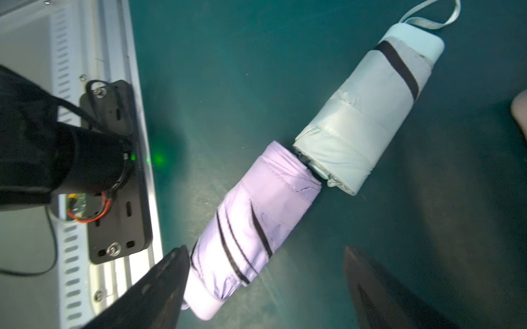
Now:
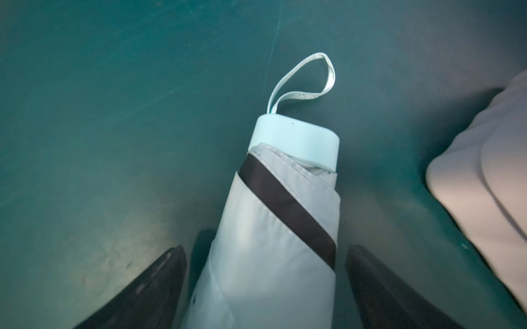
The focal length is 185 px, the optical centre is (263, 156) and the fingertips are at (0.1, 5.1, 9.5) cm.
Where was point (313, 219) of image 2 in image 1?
[411, 74]
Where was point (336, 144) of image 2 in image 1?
[441, 47]
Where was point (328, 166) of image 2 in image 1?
[430, 58]
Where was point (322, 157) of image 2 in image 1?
[429, 50]
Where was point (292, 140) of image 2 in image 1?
[412, 38]
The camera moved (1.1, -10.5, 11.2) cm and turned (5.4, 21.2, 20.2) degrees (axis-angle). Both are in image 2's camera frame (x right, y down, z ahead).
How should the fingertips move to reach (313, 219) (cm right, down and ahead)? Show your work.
In image 1: (411, 74)
Lens distortion: small, but non-square pixels can throw off triangulation
Depth by eye ≈ 8.4 cm
Right of the camera ≈ 2.3 cm
Down from the camera ≈ 2.7 cm
From the fingertips = (right, down, depth) − fingertips = (2.3, 2.7, 8.4) − (0.1, 5.1, 9.5) = (2.2, -2.4, -1.1) cm
Is that point where the fingertips would close? no
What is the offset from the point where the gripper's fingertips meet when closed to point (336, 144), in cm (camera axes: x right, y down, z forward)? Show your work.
In image 1: (441, 47)
Lens distortion: small, but non-square pixels can throw off triangulation
Depth by eye ≈ 10.7 cm
Right of the camera = (x − centre x) × depth ÷ focal length = (336 − 263) × 10.7 ÷ 185 = 4.2 cm
Down from the camera = (y − centre y) × depth ÷ focal length = (144 − 156) × 10.7 ÷ 185 = -0.7 cm
From the fingertips = (right, down, depth) − fingertips = (4.2, -0.7, 10.7) − (0.1, 5.1, 9.5) = (4.1, -5.8, 1.2) cm
Is that point where the fingertips would close? no
